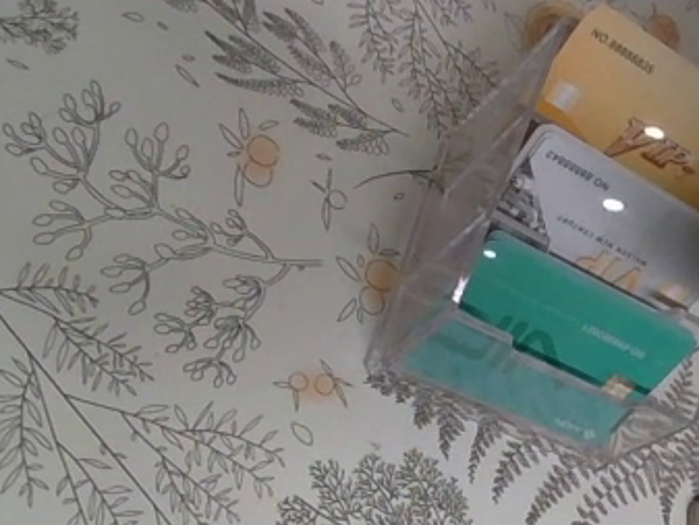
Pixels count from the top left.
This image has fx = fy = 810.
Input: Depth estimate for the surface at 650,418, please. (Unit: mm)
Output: 276 millimetres
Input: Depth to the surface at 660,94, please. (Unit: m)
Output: 0.259 metres
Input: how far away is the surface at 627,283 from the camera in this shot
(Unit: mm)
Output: 274 millimetres
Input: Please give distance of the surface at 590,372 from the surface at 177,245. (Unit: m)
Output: 0.144 metres
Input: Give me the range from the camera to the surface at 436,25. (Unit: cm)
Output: 30.9 centimetres
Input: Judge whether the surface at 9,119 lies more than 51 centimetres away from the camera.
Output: No
